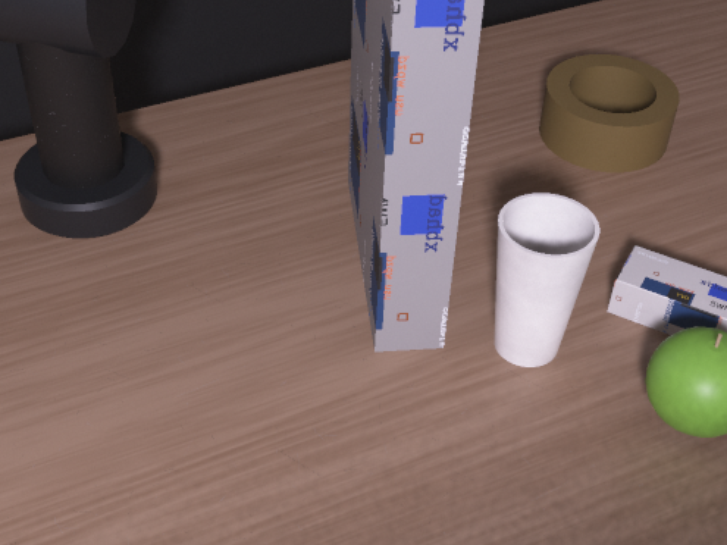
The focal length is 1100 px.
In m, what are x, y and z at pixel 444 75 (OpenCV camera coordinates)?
(0.047, -0.115, 0.646)

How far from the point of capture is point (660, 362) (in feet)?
2.390

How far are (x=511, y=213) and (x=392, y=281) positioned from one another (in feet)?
0.306

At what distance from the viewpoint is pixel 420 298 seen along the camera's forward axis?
30.17 inches

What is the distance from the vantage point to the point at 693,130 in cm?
102.0

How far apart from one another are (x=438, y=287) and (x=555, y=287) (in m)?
0.081

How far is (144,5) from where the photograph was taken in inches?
46.30

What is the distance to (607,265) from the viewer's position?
87.7 cm

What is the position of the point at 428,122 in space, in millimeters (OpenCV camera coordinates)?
(39, -90, 667)

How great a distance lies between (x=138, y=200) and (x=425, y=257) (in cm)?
26.8

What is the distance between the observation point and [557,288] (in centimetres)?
73.1

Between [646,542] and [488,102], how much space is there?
1.610 feet

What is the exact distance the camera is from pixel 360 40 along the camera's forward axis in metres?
0.791

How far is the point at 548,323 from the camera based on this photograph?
2.487 ft

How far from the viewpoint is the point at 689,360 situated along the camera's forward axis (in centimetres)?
71.3

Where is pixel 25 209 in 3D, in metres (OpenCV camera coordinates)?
(-0.271, -0.051, 0.881)
